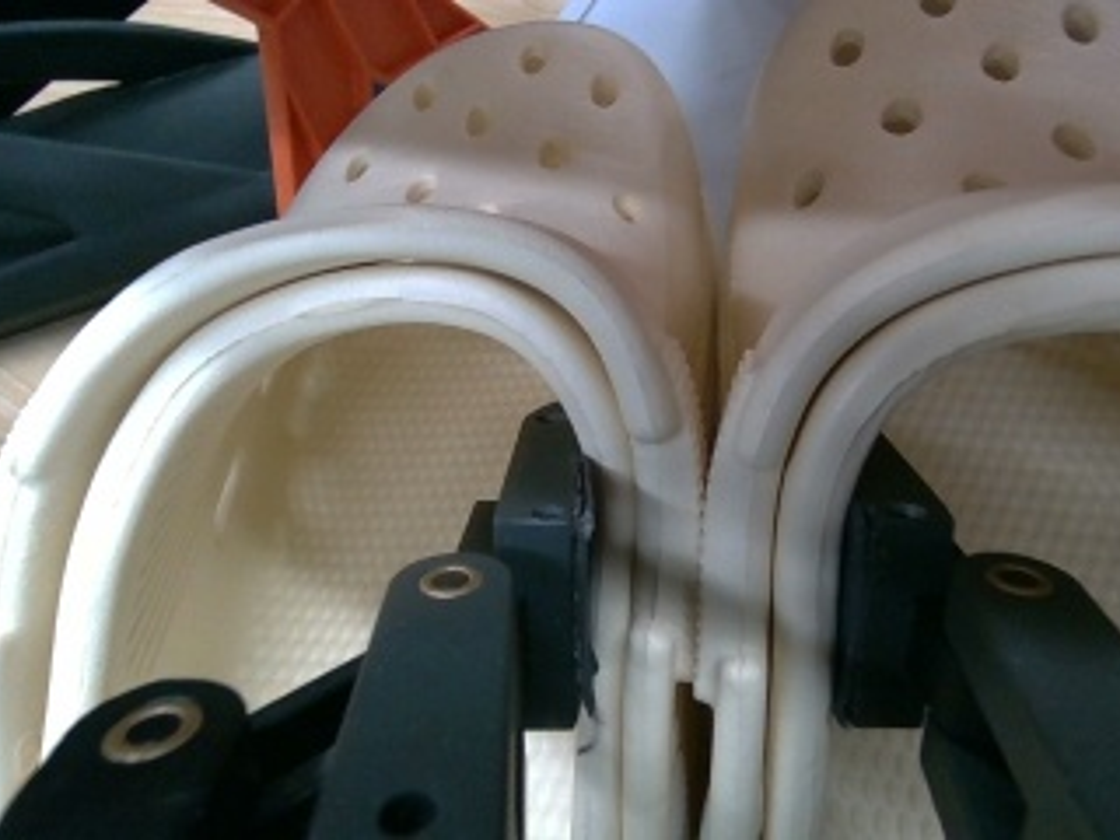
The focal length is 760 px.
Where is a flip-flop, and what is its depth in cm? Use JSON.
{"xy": [257, 453], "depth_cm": 14.2}
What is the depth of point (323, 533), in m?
0.158
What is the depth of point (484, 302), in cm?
8.4
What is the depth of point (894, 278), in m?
0.071
